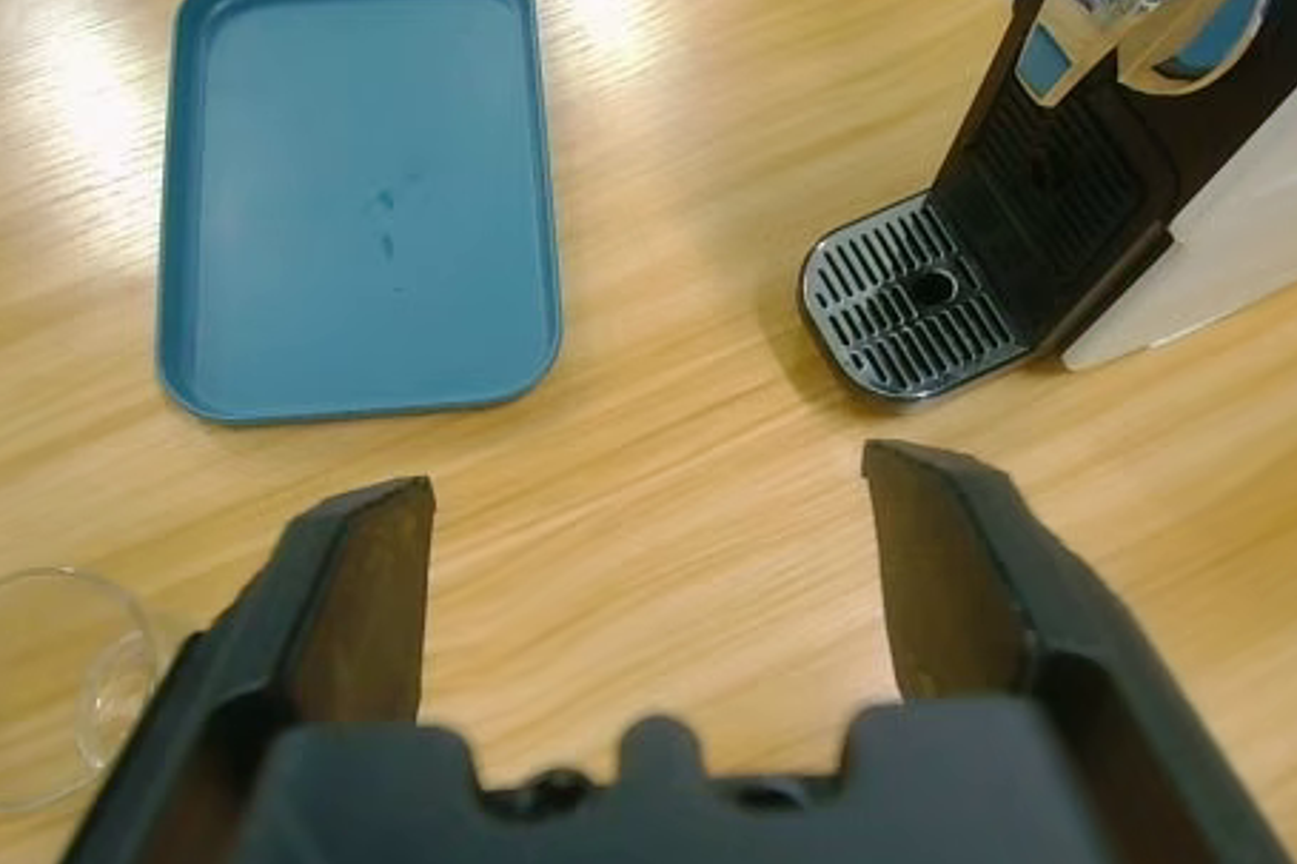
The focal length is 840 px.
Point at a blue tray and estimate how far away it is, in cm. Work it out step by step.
Pixel: (357, 249)
Opposite edges: (166, 199), (547, 171)
Size in the image = √((547 - 166)² + (199 - 171)²) = 382 px
Real size ≈ 16.8 cm
Depth = focal length × real size / size in the image = 840 × 16.8 / 382 = 36.9 cm
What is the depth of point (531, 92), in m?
0.39
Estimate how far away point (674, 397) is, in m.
0.36
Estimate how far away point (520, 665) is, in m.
0.33
